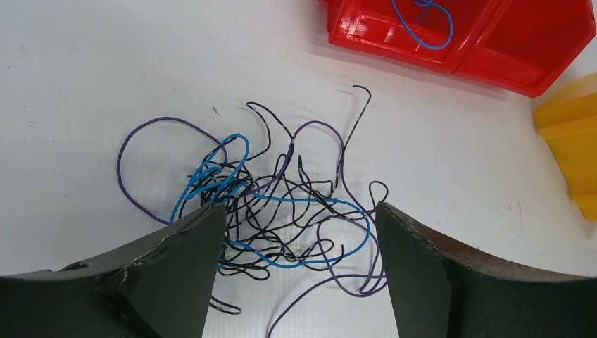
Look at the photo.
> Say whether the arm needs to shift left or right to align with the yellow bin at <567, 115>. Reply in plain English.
The yellow bin at <567, 115> lies to the gripper's right.
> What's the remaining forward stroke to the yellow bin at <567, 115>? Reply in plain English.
Ignoring sideways offset, the yellow bin at <567, 115> is ahead of the fingertips along the tool axis by 170 millimeters.
